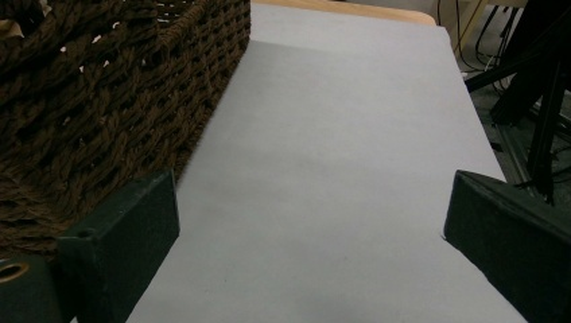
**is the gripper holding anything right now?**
no, nothing between the jaws

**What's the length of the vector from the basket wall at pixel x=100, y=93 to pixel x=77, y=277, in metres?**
Approximately 0.07 m.

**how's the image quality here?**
a bit dim and grainy

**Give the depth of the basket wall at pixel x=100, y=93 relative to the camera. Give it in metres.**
Approximately 0.10 m.

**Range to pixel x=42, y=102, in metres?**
Approximately 0.08 m.

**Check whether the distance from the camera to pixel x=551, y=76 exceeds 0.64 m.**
Yes.

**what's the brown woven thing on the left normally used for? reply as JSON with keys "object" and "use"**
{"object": "woven basket", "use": "storing or carrying items"}

